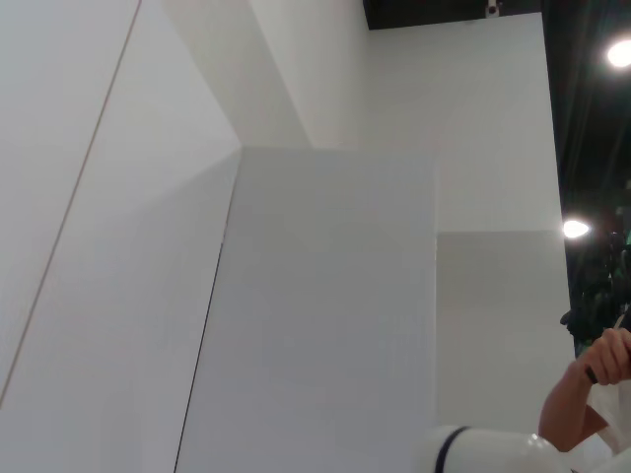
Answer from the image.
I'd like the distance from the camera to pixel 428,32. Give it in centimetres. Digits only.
262.9

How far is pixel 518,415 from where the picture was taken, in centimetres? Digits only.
177.9

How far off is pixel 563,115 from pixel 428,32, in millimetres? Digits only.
1844

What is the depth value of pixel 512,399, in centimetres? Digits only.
180.3

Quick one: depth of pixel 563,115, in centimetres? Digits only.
404.5

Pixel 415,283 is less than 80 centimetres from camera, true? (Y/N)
N

